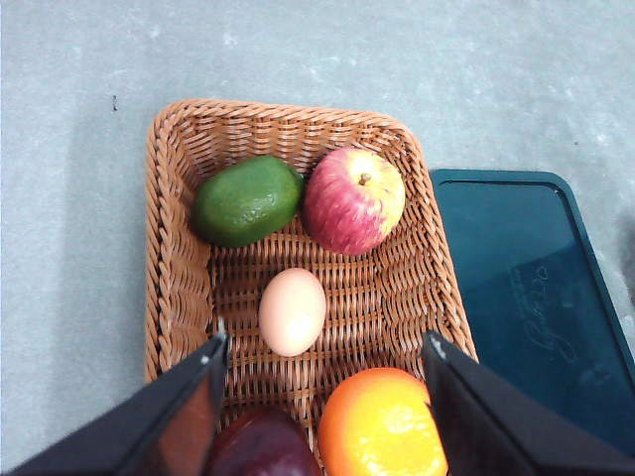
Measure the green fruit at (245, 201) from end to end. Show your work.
True size: about 8.1 cm
Opposite edges: (195, 227), (300, 174)
Apparent size = sqrt((300 - 195)^2 + (227 - 174)^2) = 118 px
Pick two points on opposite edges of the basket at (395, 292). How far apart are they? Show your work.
True size: about 19.7 cm
Opposite edges: (147, 275), (454, 277)
Apparent size = sqrt((454 - 147)^2 + (277 - 275)^2) = 307 px
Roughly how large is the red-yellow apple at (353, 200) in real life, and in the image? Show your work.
True size: about 7.5 cm
Opposite edges: (329, 249), (376, 155)
Apparent size = sqrt((376 - 329)^2 + (249 - 155)^2) = 105 px
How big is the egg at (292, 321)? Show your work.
True size: about 5.8 cm
Opposite edges: (292, 268), (292, 356)
Apparent size = 356 - 268 = 88 px
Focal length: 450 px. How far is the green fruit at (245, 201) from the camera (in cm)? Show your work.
Distance = focal length * true size / apparent size = 450 * 8.1 / 118 = 30.9 cm
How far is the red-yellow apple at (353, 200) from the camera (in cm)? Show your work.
Distance = focal length * true size / apparent size = 450 * 7.5 / 105 = 32.1 cm
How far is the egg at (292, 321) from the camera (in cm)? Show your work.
Distance = focal length * true size / apparent size = 450 * 5.8 / 88 = 29.7 cm
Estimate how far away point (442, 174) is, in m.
0.422
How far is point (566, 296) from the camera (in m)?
0.405
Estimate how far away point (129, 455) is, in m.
0.073
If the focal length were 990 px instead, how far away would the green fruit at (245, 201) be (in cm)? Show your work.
Distance = focal length * true size / apparent size = 990 * 8.1 / 118 = 68.0 cm
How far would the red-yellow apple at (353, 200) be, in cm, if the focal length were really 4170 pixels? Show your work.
Distance = focal length * true size / apparent size = 4170 * 7.5 / 105 = 297.9 cm
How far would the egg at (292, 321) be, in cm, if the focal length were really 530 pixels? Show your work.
Distance = focal length * true size / apparent size = 530 * 5.8 / 88 = 34.9 cm
